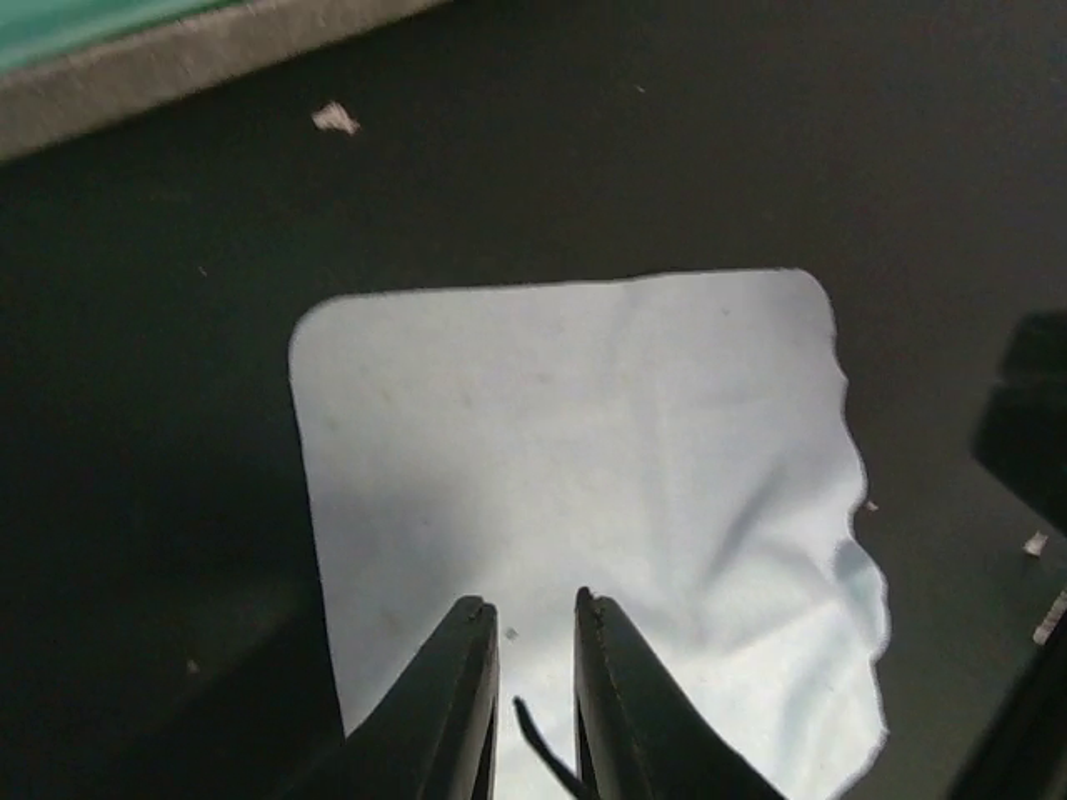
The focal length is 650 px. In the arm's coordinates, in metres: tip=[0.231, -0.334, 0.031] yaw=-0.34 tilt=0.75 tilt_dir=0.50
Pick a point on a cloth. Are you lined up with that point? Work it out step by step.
Cloth: pixel (631, 440)
Spot straight below the gripper: (539, 630)
Offset right in the image: about 0.034 m
Offset up in the image: about 0.029 m
Image right, in the arm's axes = (cos(yaw), sin(yaw)) = (cos(-0.34), sin(-0.34)) = (0.943, -0.333)
Image up, in the arm's axes = (-sin(yaw), cos(yaw)) = (0.333, 0.943)
Move = offset right * image right + offset up * image up = 0.034 * (0.943, -0.333) + 0.029 * (0.333, 0.943) = (0.042, 0.016) m
Goal = tip + move = (0.231, -0.334) + (0.042, 0.016) = (0.273, -0.318) m
Length of the move = sqrt(0.042^2 + 0.016^2) = 0.045 m
Lined up (within 0.02 m)? 0.045 >= 0.02, so no
